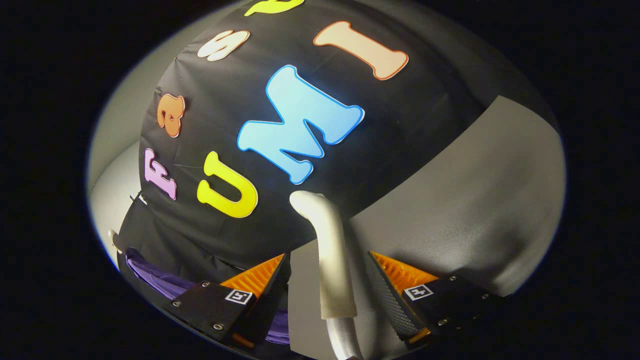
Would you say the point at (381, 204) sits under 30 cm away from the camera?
yep
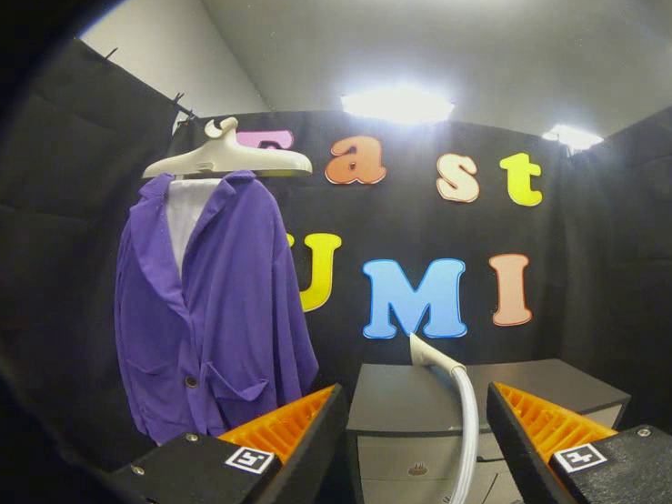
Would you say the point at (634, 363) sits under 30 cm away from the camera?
nope
